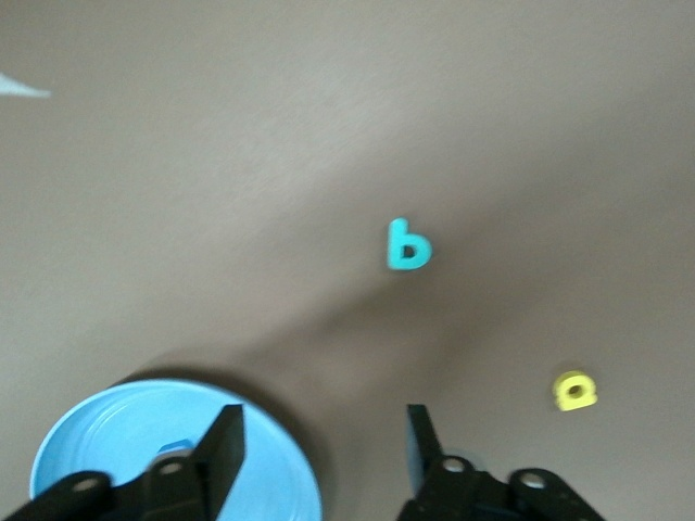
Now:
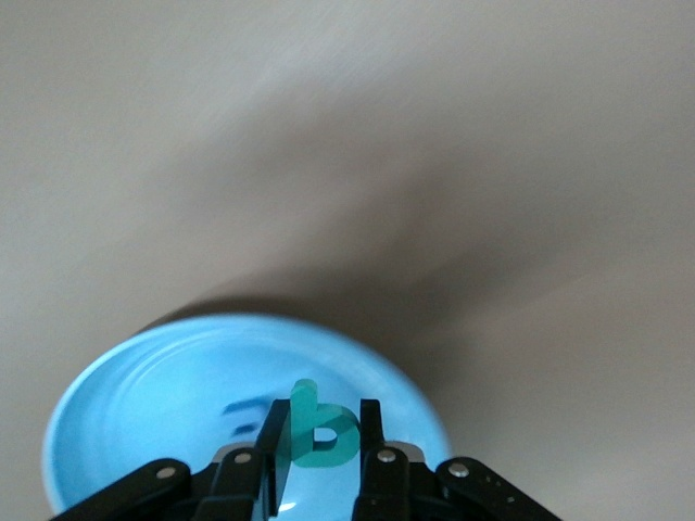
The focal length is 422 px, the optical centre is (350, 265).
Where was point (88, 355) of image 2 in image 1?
[68, 409]
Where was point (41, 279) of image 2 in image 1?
[37, 357]
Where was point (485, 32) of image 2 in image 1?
[309, 187]
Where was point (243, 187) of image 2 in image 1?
[167, 290]
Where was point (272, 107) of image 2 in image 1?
[181, 240]
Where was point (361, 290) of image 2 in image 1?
[252, 355]
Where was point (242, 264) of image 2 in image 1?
[170, 341]
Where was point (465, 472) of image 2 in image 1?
on the gripper
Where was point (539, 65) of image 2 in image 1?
[347, 204]
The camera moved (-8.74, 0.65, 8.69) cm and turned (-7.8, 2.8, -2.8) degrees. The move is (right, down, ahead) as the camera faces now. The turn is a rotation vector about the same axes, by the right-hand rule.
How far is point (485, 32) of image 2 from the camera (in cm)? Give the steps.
Same point in image 1: (309, 187)
Lens distortion: small
Corrected for the turn = (309, 187) rotated by (7.8, -2.8, 2.8) degrees = (292, 122)
Disparity in x = 292 - 485 = -193 px
Pixels from centre = 292 - 350 = -58 px
Depth = (focal length * move right - pixels from centre * move ahead) / disparity = (422 * (-8.74) - (-58) * 8.69) / (-193) = (-3688.28 - (-504.02)) / (-193) = -3184.26 / (-193) = 16.5 cm
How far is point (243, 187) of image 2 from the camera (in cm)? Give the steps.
Same point in image 1: (167, 290)
Lens distortion: small
Corrected for the turn = (167, 290) rotated by (7.8, -2.8, 2.8) degrees = (142, 223)
Disparity in x = 142 - 243 = -101 px
Pixels from centre = 142 - 350 = -208 px
Depth = (focal length * move right - pixels from centre * move ahead) / disparity = (422 * (-8.74) - (-208) * 8.69) / (-101) = (-3688.28 - (-1807.52)) / (-101) = -1880.76 / (-101) = 18.6 cm
